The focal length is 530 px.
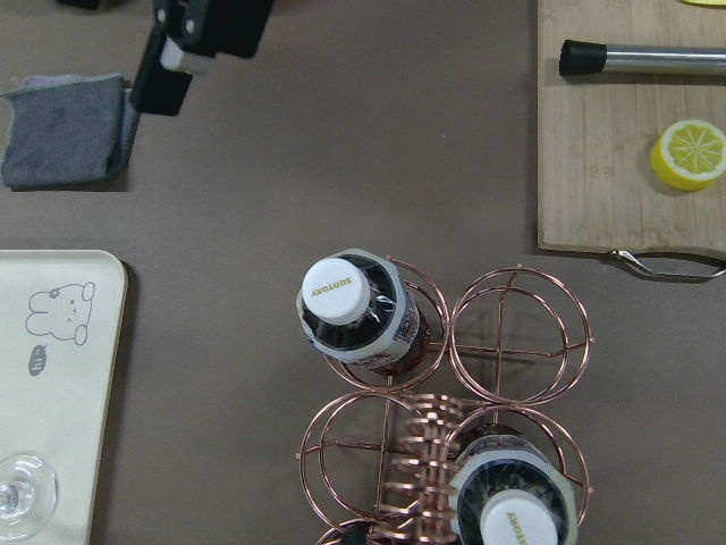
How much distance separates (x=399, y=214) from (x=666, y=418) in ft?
0.921

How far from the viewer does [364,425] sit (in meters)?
0.443

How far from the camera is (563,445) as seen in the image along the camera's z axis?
0.425 metres

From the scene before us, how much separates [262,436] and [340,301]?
215 millimetres

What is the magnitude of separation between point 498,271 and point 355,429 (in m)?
0.184

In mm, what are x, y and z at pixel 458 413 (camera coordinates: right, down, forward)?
(70, 101, 385)

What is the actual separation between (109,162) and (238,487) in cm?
33.4

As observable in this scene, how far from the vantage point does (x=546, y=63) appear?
515 mm

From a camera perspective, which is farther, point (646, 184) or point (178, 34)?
point (646, 184)

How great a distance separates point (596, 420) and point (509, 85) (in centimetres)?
32.1

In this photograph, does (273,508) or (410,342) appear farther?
(273,508)

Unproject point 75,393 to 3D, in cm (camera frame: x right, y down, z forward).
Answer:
(-25.6, 10.5, 46.8)

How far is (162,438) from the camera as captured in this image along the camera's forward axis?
45.2 cm

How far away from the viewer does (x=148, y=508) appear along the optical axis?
43.8 cm

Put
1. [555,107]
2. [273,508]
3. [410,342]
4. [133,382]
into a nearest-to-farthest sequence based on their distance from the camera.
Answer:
[410,342], [273,508], [133,382], [555,107]

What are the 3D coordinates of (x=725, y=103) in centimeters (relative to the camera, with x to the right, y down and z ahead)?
(33.6, -16.0, 48.7)

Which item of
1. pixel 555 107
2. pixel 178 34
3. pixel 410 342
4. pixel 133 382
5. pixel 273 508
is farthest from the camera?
pixel 555 107

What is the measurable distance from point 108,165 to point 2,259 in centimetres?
13.6

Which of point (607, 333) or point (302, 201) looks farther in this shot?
point (302, 201)

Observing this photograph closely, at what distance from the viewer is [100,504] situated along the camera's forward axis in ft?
1.447

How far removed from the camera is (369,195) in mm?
500

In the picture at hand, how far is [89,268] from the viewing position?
19.69 inches

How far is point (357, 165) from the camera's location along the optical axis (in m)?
0.510
